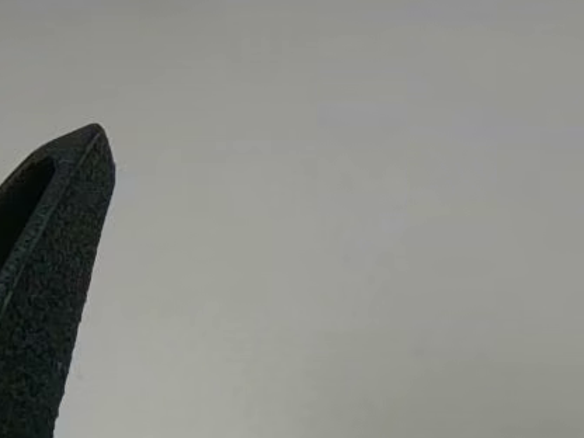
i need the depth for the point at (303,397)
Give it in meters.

0.258

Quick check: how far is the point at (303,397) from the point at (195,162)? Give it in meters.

0.115

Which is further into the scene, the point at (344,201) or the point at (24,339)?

point at (344,201)

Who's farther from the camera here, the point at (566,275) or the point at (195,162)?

point at (195,162)

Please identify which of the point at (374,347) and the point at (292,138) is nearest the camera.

point at (374,347)

